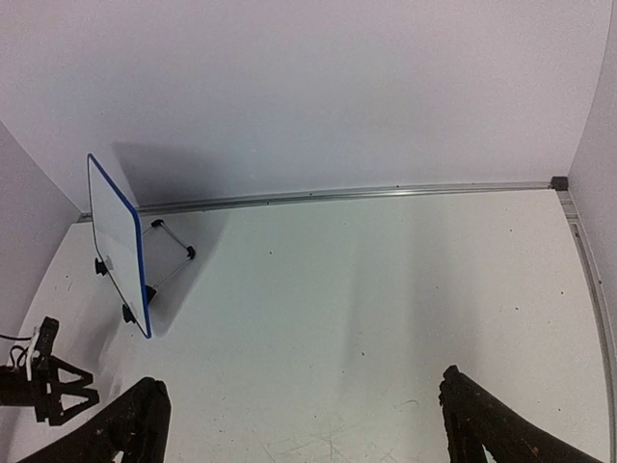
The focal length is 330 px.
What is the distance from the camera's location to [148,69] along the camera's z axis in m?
0.43

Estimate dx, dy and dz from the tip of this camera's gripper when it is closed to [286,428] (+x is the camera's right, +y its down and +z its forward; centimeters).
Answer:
(-2.0, 18.0, 25.3)

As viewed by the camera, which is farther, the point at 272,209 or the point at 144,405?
the point at 272,209

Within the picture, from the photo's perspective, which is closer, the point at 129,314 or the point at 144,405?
the point at 144,405

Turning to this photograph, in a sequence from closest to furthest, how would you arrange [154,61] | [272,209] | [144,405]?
[144,405] < [154,61] < [272,209]

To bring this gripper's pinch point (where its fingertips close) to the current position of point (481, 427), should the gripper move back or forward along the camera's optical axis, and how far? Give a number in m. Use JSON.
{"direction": "back", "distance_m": 0.024}

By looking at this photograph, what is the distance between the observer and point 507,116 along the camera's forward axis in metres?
0.39

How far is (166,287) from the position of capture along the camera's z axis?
53.2cm

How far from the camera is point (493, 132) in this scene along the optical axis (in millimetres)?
413

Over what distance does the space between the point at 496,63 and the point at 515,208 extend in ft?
0.71

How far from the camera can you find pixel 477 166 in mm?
468

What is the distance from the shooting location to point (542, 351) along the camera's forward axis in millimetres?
306

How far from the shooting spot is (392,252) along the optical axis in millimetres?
452

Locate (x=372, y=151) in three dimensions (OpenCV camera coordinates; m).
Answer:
(0.109, -0.124, 0.492)

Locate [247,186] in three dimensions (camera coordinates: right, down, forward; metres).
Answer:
(-0.101, -0.086, 0.610)

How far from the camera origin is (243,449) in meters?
0.34

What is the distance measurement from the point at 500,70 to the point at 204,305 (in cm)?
53.4

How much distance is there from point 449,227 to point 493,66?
0.766 ft

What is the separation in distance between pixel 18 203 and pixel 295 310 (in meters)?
0.74

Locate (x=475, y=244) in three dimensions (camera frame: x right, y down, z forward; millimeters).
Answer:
(242, 16, 419)

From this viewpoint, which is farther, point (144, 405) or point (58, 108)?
point (58, 108)

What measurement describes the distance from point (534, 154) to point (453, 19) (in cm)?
25.4

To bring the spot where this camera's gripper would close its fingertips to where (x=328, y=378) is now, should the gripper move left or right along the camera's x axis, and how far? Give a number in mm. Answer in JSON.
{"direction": "right", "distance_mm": 30}

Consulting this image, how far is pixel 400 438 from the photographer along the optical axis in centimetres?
30.5

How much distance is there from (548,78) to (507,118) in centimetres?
8.6

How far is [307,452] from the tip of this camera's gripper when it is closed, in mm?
304

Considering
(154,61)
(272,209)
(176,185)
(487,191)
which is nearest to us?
(154,61)
